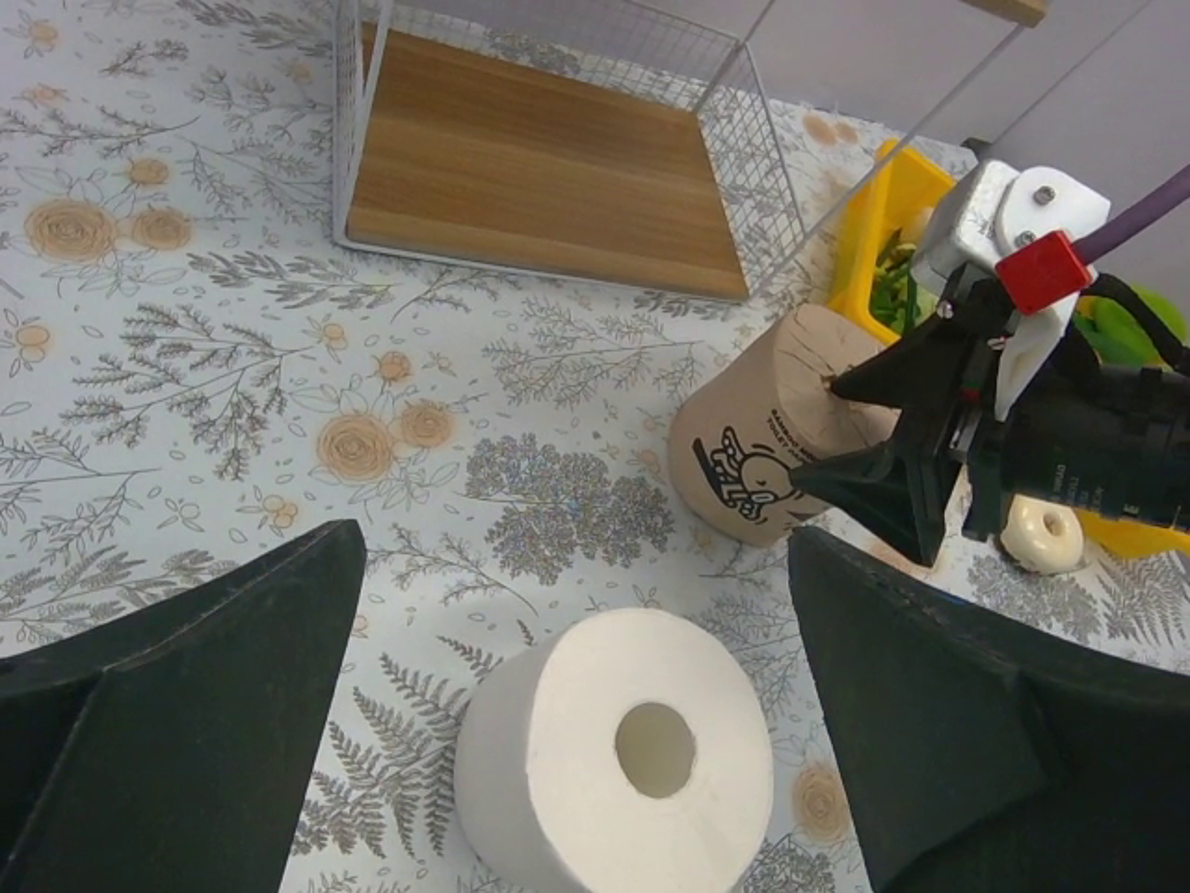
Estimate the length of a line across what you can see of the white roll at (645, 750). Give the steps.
Actual size ~ 13.5 cm
Opposite edges: (458, 750), (770, 750)
Apparent size = 770 - 458 = 312 px
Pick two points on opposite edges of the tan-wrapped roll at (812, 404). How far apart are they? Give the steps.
Actual size ~ 14.5 cm
Opposite edges: (692, 509), (881, 346)
Apparent size = sqrt((881 - 692)**2 + (509 - 346)**2) = 250 px
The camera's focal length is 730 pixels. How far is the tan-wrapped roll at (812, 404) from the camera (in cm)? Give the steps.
Depth = focal length * actual size / apparent size = 730 * 14.5 / 250 = 42.3 cm
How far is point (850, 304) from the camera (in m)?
0.518
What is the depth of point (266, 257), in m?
0.409
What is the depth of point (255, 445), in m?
0.363
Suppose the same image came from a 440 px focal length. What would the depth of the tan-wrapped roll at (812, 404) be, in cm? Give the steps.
Depth = focal length * actual size / apparent size = 440 * 14.5 / 250 = 25.5 cm
